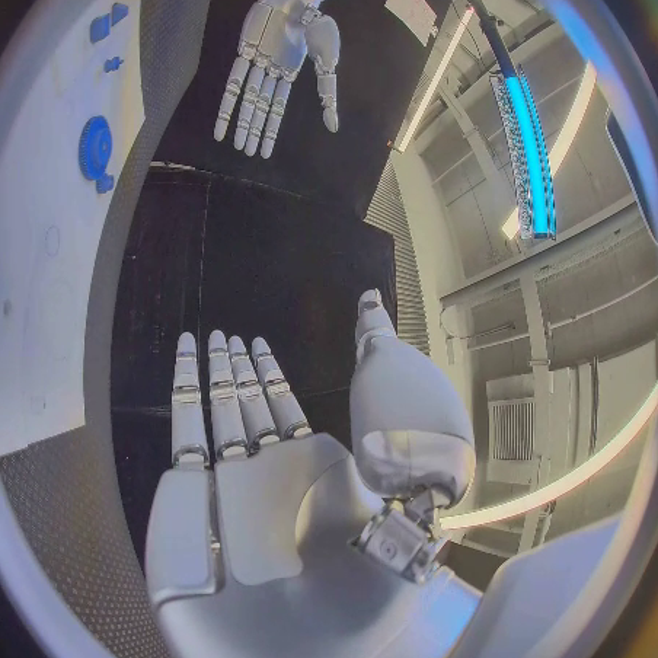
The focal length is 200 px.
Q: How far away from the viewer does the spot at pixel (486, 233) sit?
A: The spot at pixel (486, 233) has a depth from the camera of 176.4 centimetres.
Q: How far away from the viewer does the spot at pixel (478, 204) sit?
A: The spot at pixel (478, 204) has a depth from the camera of 179.2 centimetres.
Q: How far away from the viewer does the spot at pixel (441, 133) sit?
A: The spot at pixel (441, 133) has a depth from the camera of 193.0 centimetres.
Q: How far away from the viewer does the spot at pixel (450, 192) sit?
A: The spot at pixel (450, 192) has a depth from the camera of 212.6 centimetres.
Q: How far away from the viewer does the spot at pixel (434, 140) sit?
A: The spot at pixel (434, 140) has a depth from the camera of 209.2 centimetres.
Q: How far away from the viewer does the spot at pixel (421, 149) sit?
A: The spot at pixel (421, 149) has a depth from the camera of 224.6 centimetres.
